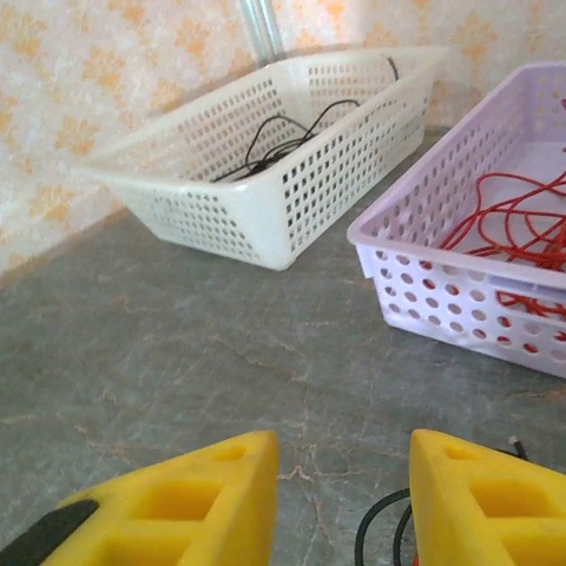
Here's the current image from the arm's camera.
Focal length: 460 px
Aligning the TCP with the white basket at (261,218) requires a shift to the left.
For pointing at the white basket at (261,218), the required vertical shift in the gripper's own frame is down.
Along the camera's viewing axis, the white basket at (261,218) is 353 millimetres out.
